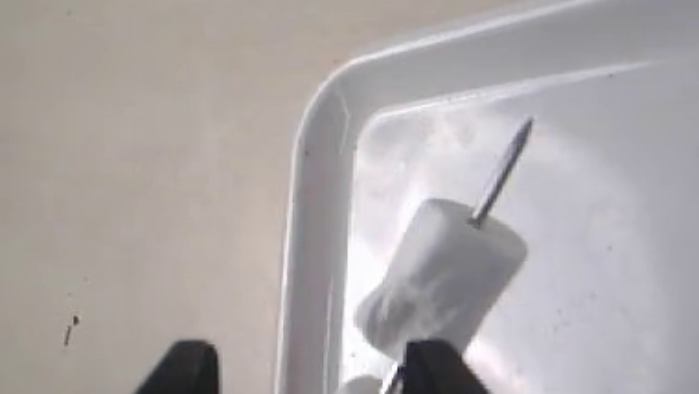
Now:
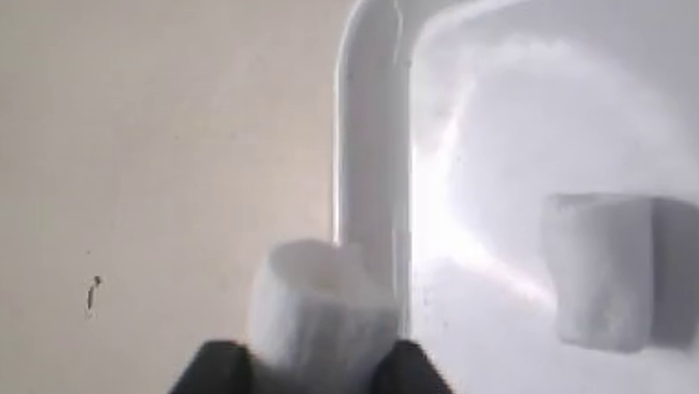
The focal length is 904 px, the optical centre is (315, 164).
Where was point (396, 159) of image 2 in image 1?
[337, 229]
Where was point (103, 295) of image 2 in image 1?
[80, 334]
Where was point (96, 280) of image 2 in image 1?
[74, 320]
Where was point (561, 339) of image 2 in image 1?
moved
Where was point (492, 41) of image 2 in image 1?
[419, 137]
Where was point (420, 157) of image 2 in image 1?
[356, 229]
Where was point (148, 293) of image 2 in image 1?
[119, 334]
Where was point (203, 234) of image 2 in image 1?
[172, 283]
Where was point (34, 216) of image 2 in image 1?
[22, 257]
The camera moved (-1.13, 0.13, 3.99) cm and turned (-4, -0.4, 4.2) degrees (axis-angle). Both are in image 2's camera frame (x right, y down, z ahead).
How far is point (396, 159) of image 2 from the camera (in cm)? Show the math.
In image 1: (337, 229)
Lens distortion: small
Corrected for the turn = (337, 229) rotated by (4, 0.4, -4.2) degrees = (346, 164)
Shift in x = 346 - 396 = -50 px
Pixels from centre = 346 - 315 = 31 px
Depth = (focal length * move right - pixels from centre * move ahead) / shift = (904 * (-1.13) - 31 * 3.99) / (-50) = (-1021.52 - 123.69) / (-50) = -1145.21 / (-50) = 22.9 cm
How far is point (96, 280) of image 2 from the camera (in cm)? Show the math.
In image 1: (74, 320)
Lens distortion: small
Corrected for the turn = (74, 320) rotated by (4, 0.4, -4.2) degrees = (93, 272)
Shift in y = 272 - 280 = -8 px, too small to triangulate
Estimated depth: about 34.9 cm
